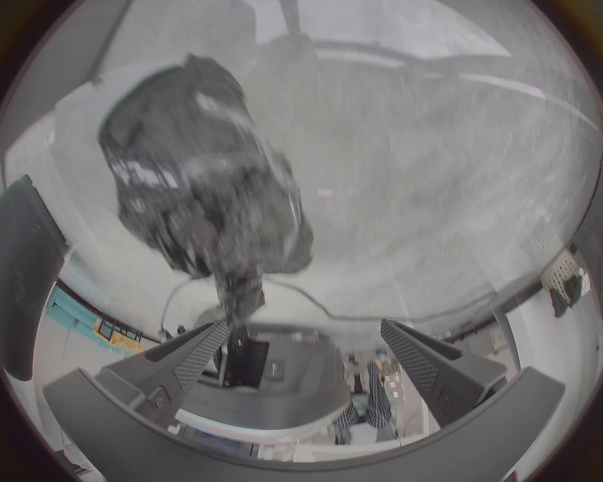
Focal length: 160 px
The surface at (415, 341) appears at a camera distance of 5.5 cm.
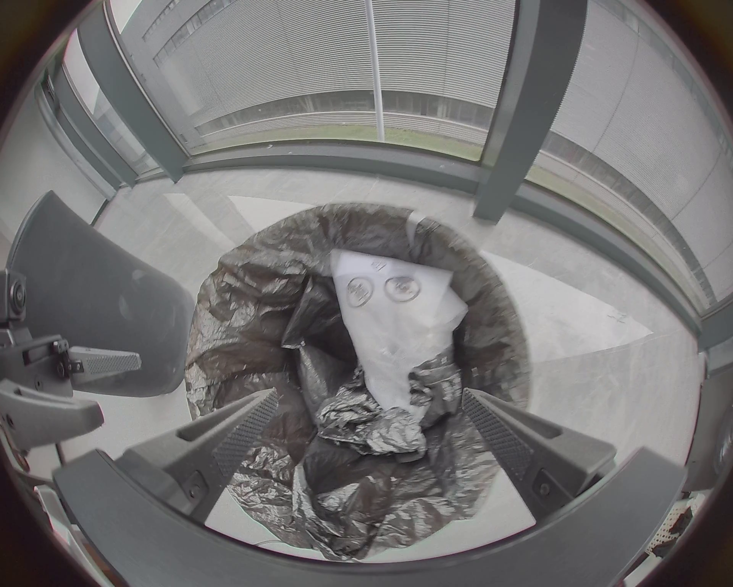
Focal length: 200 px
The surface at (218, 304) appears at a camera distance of 13.3 cm.
